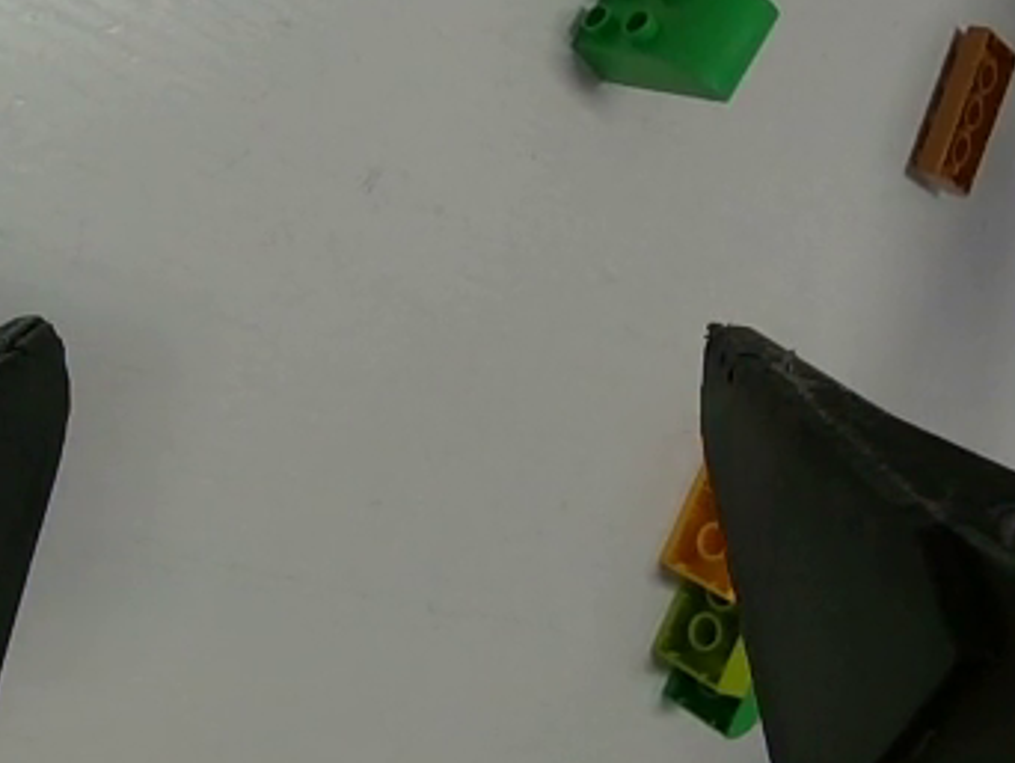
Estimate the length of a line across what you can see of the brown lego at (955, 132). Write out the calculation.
Actual size ≈ 6.9 cm
Opposite edges: (935, 189), (993, 30)
Size in the image = √((993 - 935)² + (189 - 30)²) = 169 px
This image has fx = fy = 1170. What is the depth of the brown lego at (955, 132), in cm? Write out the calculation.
Depth = focal length × actual size / size in the image = 1170 × 6.9 / 169 = 47.8 cm
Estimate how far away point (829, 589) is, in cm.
10.1
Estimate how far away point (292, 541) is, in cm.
32.2
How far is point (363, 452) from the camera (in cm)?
33.0
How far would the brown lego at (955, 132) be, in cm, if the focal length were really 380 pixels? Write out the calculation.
Depth = focal length × actual size / size in the image = 380 × 6.9 / 169 = 15.5 cm
